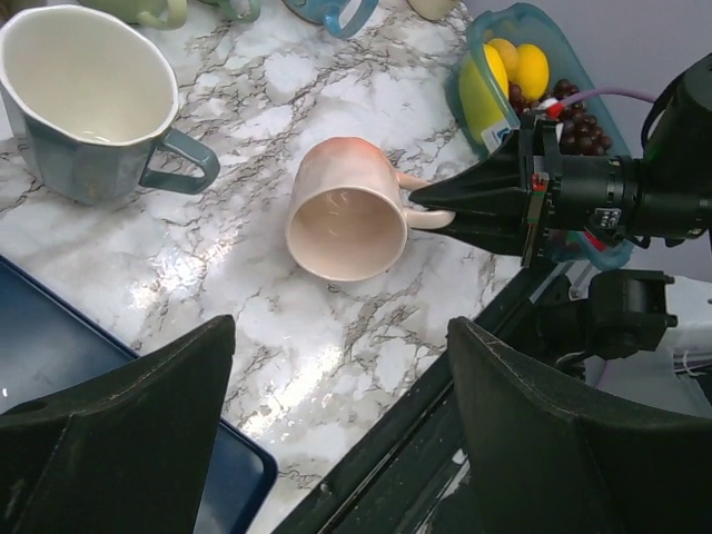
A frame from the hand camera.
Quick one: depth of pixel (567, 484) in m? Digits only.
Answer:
0.064
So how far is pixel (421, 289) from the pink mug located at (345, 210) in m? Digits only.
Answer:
0.163
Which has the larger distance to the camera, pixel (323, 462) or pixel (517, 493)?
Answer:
pixel (323, 462)
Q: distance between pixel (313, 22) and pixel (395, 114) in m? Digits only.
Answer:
0.135
